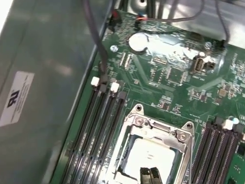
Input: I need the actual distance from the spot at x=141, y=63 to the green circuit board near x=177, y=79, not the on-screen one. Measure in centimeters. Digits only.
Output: 4.1
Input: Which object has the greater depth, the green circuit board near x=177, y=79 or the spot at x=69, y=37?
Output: green circuit board near x=177, y=79
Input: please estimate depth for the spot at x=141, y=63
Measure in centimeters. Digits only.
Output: 20.2
